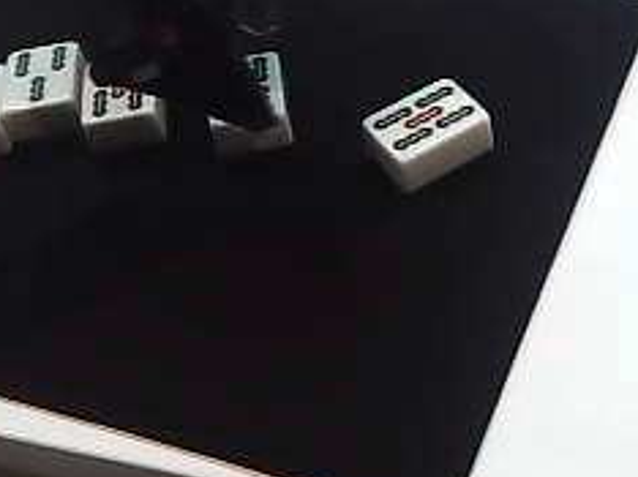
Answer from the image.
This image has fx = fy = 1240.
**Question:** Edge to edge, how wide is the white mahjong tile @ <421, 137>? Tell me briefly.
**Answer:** Around 4.8 centimeters across.

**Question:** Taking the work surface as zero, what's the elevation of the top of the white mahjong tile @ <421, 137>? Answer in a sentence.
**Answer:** Its top is 2.5 centimeters up.

